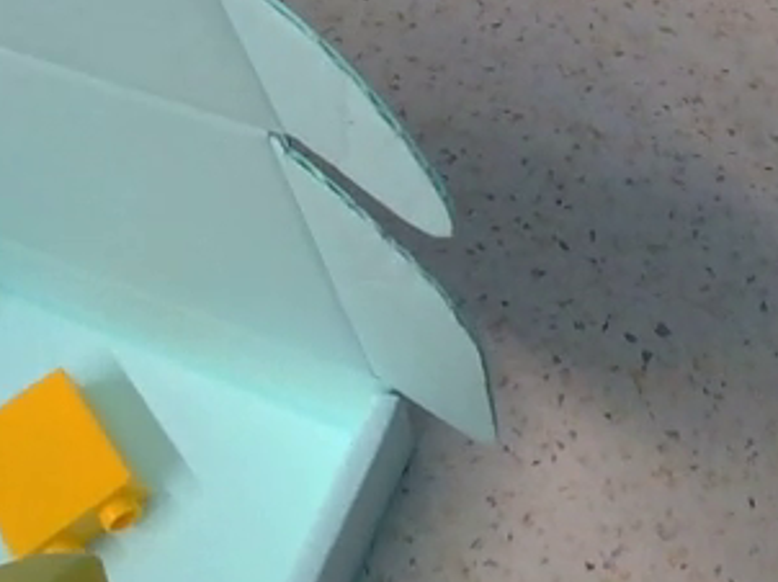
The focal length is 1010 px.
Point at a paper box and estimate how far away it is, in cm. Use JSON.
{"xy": [96, 140], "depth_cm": 16.7}
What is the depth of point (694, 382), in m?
0.271
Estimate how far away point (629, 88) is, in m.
0.319
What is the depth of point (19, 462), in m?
0.246
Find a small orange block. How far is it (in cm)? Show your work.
Location: (45, 469)
Edges: (4, 406), (89, 541)
Apparent span = sqrt((89 - 4)^2 + (541 - 406)^2) = 160 px
Physical span: about 4.1 cm
Distance from the camera = focal length * physical span / apparent span = 1010 * 4.1 / 160 = 25.9 cm
